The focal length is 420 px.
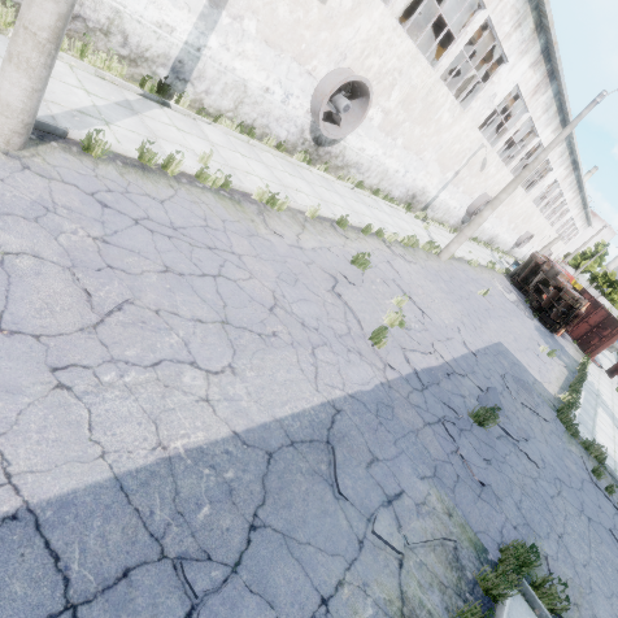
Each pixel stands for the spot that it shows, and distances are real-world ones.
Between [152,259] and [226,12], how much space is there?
25.7 ft

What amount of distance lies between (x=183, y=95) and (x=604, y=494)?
15.3m

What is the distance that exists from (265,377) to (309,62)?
10908 millimetres

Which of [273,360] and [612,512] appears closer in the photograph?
[273,360]

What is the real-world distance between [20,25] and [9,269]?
2899mm

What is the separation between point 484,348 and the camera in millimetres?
13158

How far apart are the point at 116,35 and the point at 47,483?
989 centimetres

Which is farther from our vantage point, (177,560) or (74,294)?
(74,294)

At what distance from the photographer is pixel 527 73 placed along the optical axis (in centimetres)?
1939

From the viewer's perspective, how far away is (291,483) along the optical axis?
463 centimetres

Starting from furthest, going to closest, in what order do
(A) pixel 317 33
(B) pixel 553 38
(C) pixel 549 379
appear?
(B) pixel 553 38 > (C) pixel 549 379 > (A) pixel 317 33

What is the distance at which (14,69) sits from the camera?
5274 millimetres

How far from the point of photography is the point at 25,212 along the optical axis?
521 centimetres

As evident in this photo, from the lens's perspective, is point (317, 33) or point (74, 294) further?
point (317, 33)

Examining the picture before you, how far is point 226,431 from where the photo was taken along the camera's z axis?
462 cm

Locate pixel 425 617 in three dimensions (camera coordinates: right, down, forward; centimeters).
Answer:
(127, 334, 439)

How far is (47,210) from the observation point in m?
5.44

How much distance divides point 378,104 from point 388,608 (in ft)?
51.8

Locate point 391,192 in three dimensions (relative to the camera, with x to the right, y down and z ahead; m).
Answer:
(4.30, -5.94, 20.96)

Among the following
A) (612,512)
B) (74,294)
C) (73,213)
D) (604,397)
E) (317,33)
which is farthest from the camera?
(604,397)

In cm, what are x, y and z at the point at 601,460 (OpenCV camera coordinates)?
(904, 466, 1198)

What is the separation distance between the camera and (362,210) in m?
16.1

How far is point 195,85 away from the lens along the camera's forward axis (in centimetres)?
1136
